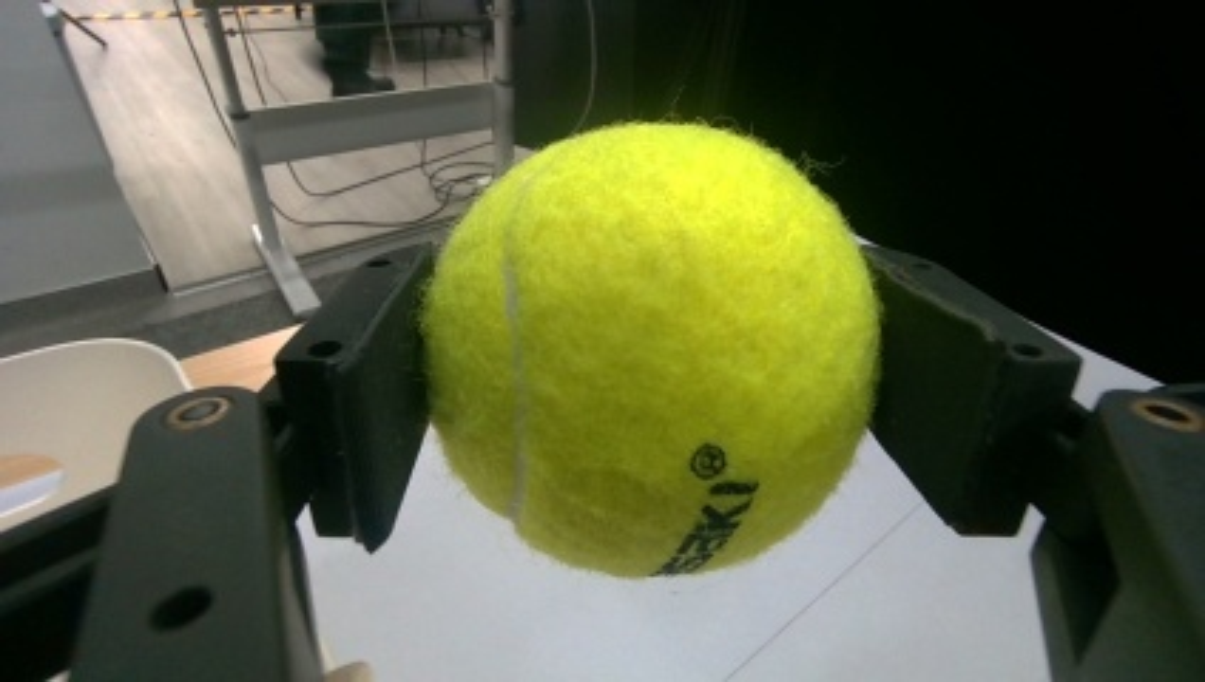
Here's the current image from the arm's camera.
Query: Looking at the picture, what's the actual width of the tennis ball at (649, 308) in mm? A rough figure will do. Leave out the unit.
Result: 67
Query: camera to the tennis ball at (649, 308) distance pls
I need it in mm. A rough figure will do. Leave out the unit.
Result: 76
